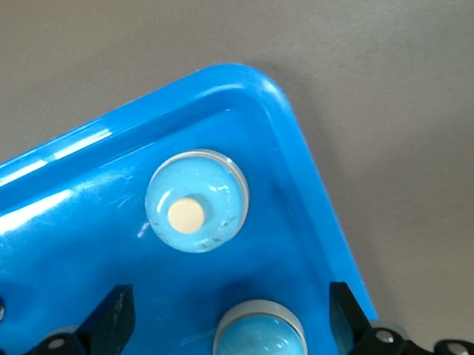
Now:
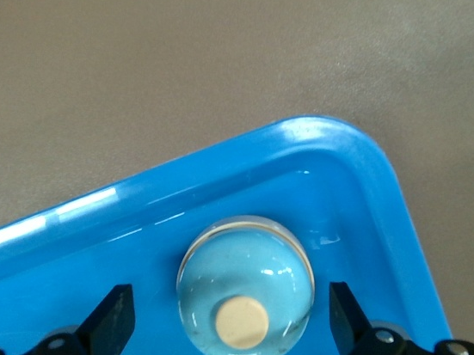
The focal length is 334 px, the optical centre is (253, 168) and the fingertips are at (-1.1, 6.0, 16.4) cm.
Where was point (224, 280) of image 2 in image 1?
[175, 188]
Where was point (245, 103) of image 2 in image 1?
[181, 55]
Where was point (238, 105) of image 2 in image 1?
[177, 57]
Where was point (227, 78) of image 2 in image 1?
[172, 37]
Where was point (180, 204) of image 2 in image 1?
[144, 136]
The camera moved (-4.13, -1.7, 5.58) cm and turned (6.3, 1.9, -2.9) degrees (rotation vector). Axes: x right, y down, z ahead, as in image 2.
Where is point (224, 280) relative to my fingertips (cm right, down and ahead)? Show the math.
Same point in image 1: (175, 188)
Lens distortion: small
Corrected for the turn = (175, 188) rotated by (-6.3, -1.9, 2.9) degrees = (160, 221)
Shift in x = 160 - 224 = -64 px
Pixels from centre = 160 - 253 = -93 px
Depth = (focal length * move right - pixels from centre * move ahead) / shift = (334 * (-4.13) - (-93) * 5.58) / (-64) = (-1379.42 - (-518.94)) / (-64) = -860.48 / (-64) = 13.4 cm
Right of the camera = (x - centre x) * depth / focal length = (224 - 253) * 13.4 / 334 = -1.2 cm
Down from the camera = (y - centre y) * depth / focal length = (280 - 168) * 13.4 / 334 = 4.5 cm
Offset = (right, down, depth) - fingertips = (-1.2, 4.5, 13.4) - (-1.1, 6.0, 16.4) = (-0.1, -1.5, -3.0) cm
Is that point where the fingertips would close? maybe
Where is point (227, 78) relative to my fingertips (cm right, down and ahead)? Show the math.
Same point in image 1: (172, 37)
Lens distortion: small
Corrected for the turn = (172, 37) rotated by (-6.3, -1.9, 2.9) degrees = (169, 73)
Shift in x = 169 - 227 = -58 px
Pixels from centre = 169 - 253 = -84 px
Depth = (focal length * move right - pixels from centre * move ahead) / shift = (334 * (-4.13) - (-84) * 5.58) / (-58) = (-1379.42 - (-468.72)) / (-58) = -910.7 / (-58) = 15.7 cm
Right of the camera = (x - centre x) * depth / focal length = (227 - 253) * 15.7 / 334 = -1.2 cm
Down from the camera = (y - centre y) * depth / focal length = (78 - 168) * 15.7 / 334 = -4.2 cm
Offset = (right, down, depth) - fingertips = (-1.2, -4.2, 15.7) - (-1.1, 6.0, 16.4) = (-0.1, -10.2, -0.7) cm
Is that point where the fingertips would close? no
